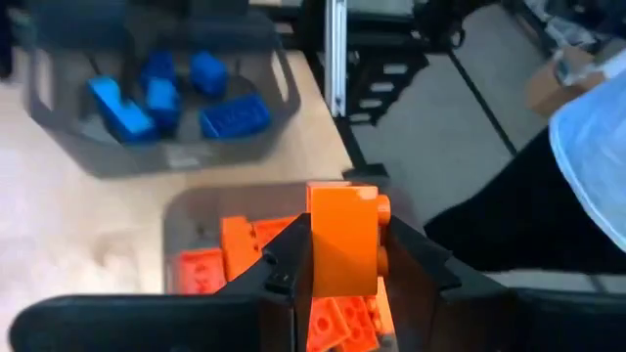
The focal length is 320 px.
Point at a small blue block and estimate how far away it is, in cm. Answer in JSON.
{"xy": [209, 72], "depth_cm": 32.5}
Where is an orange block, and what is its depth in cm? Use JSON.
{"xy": [201, 263], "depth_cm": 23.3}
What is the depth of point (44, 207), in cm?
24.9
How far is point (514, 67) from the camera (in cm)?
225.7
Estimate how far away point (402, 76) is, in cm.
53.8
